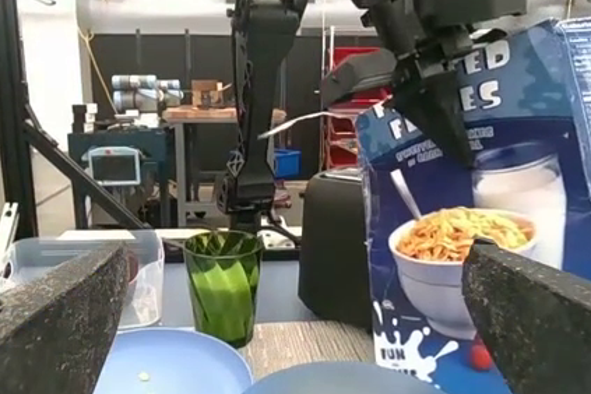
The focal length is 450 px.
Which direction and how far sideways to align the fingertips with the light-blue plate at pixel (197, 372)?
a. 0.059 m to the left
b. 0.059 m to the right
a
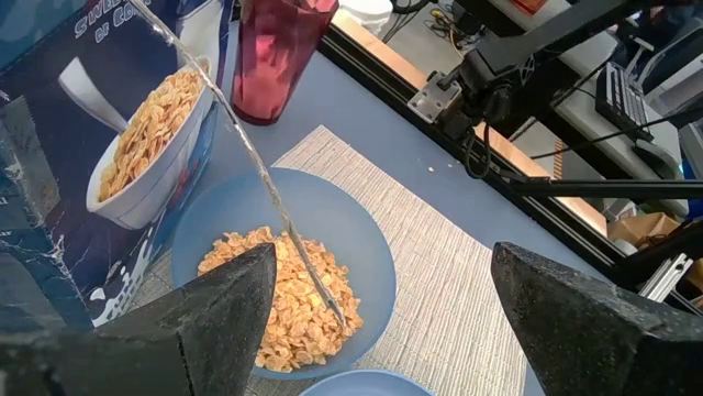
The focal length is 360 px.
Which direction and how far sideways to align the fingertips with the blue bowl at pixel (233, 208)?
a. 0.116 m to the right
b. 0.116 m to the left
b
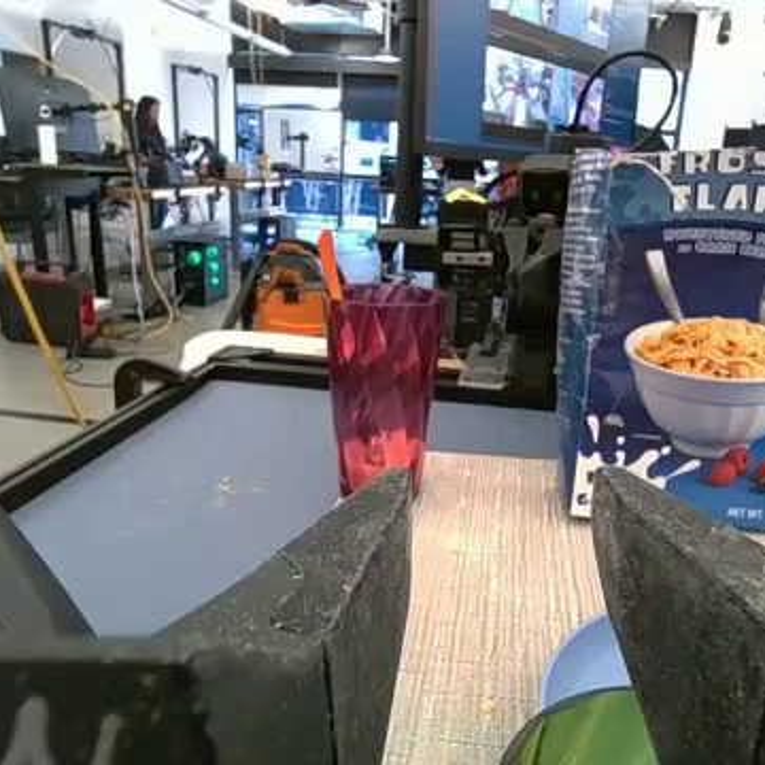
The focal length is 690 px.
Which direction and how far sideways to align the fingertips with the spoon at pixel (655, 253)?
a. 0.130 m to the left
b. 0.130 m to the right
b
